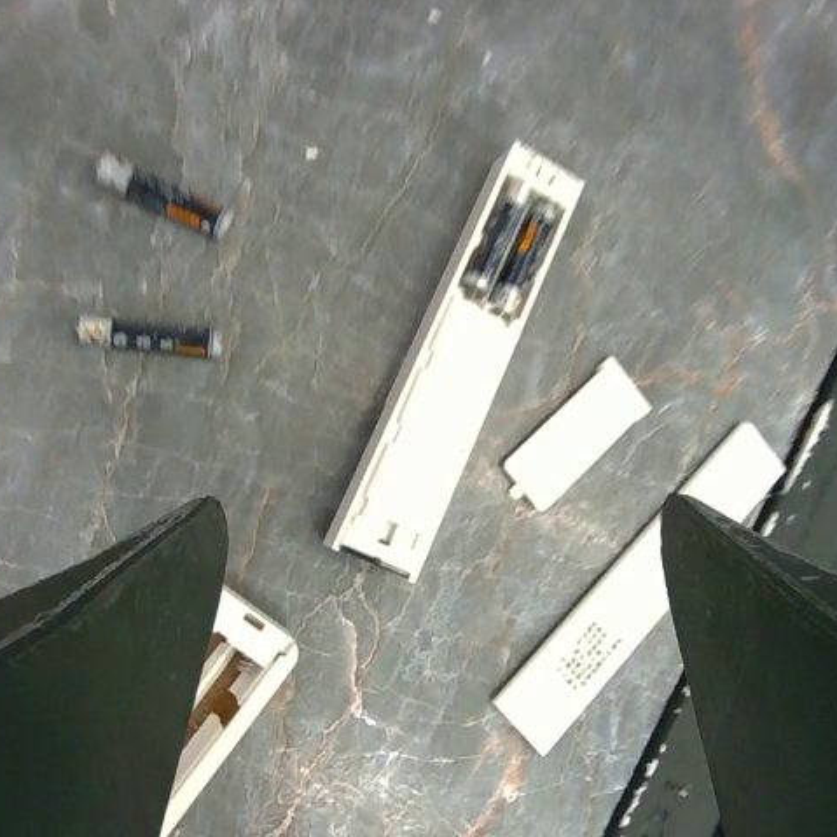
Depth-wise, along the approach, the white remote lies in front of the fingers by 3.0 inches.
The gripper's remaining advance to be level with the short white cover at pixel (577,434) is 3.7 inches.
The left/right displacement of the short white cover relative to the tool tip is 2.0 inches to the right.
